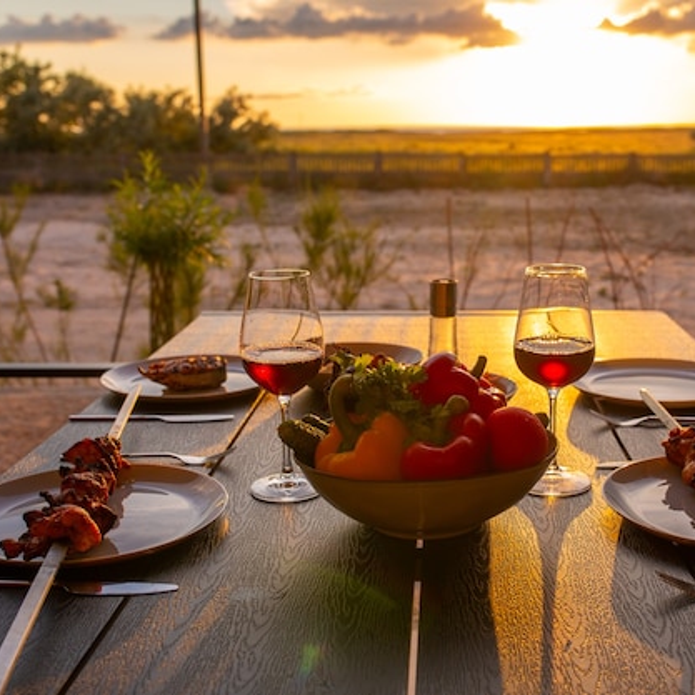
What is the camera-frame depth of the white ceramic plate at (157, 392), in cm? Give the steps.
Edges: (100, 384), (250, 378)
Actual size across the line of sight ≈ 26.9 cm
Apparent size = sqrt((250 - 100)^2 + (384 - 378)^2) = 150 px
Focal length ≈ 1070 px
Depth = focal length * actual size / apparent size = 1070 * 26.9 / 150 = 191.9 cm
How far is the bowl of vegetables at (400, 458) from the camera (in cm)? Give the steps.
Edges: (279, 439), (556, 439)
Actual size across the line of sight ≈ 28.8 cm
Apparent size = 556 - 279 = 277 px
Depth = focal length * actual size / apparent size = 1070 * 28.8 / 277 = 111.2 cm
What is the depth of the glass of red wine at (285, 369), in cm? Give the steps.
Edges: (280, 269), (280, 504)
Actual size across the line of sight ≈ 30.2 cm
Apparent size = 504 - 269 = 235 px
Depth = focal length * actual size / apparent size = 1070 * 30.2 / 235 = 137.5 cm
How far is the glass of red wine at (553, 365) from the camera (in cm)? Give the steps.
Edges: (554, 263), (554, 497)
Actual size across the line of sight ≈ 30.8 cm
Apparent size = 497 - 263 = 234 px
Depth = focal length * actual size / apparent size = 1070 * 30.8 / 234 = 140.8 cm
